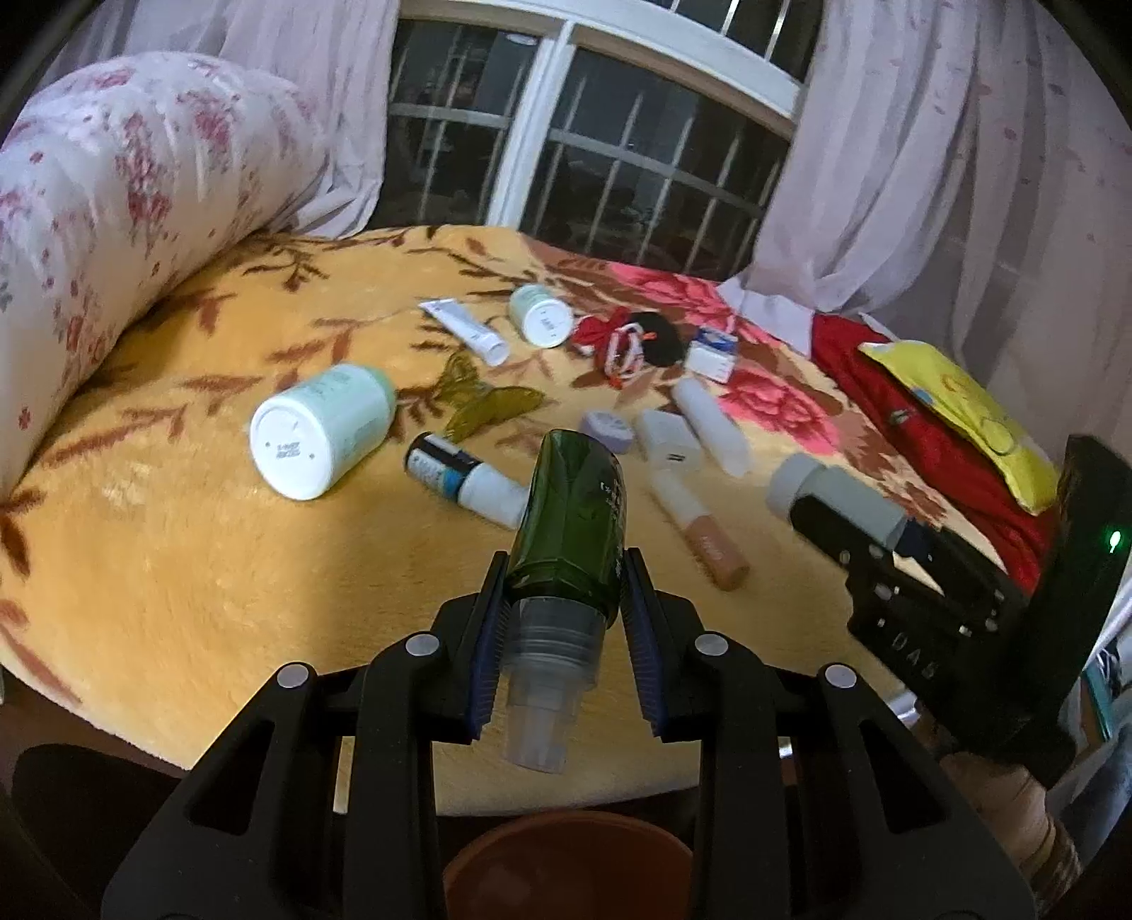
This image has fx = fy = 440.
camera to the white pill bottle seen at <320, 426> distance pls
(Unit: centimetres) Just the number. 14.5
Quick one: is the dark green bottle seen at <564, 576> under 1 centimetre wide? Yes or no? no
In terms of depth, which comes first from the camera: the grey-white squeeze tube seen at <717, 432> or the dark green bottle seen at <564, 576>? dark green bottle
